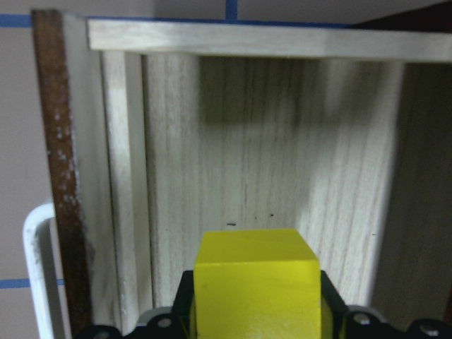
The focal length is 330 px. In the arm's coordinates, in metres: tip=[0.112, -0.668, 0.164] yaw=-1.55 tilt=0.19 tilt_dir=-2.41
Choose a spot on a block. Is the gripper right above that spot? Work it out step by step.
Block: pixel (256, 282)
Going straight down, the gripper lands at: (253, 288)
Gap right in the picture ≈ -0.004 m
Gap up in the picture ≈ 0.018 m
Picture right, in the arm's axes = (cos(yaw), sin(yaw)) = (cos(-1.55), sin(-1.55)) = (0.021, -1.000)
Picture up, in the arm's axes = (-sin(yaw), cos(yaw)) = (1.000, 0.021)
Move = gap right · picture right + gap up · picture up = -0.004 · (0.021, -1.000) + 0.018 · (1.000, 0.021) = (0.018, 0.004) m
Target = tip + move = (0.112, -0.668) + (0.018, 0.004) = (0.130, -0.664) m
Distance to move = √(0.018² + 0.004²) = 0.018 m
Lined up (within 0.02 m)? 0.018 < 0.02, so yes
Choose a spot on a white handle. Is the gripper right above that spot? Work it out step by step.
White handle: pixel (31, 268)
Going straight down, the gripper lands at: (253, 288)
Gap right in the picture ≈ -0.107 m
Gap up in the picture ≈ 0.013 m
Picture right, in the arm's axes = (cos(yaw), sin(yaw)) = (cos(-1.55), sin(-1.55)) = (0.021, -1.000)
Picture up, in the arm's axes = (-sin(yaw), cos(yaw)) = (1.000, 0.021)
Move = gap right · picture right + gap up · picture up = -0.107 · (0.021, -1.000) + 0.013 · (1.000, 0.021) = (0.011, 0.107) m
Target = tip + move = (0.112, -0.668) + (0.011, 0.107) = (0.123, -0.561) m
Distance to move = √(0.011² + 0.107²) = 0.108 m
Lined up (within 0.02 m)? 0.108 ≥ 0.02, so no
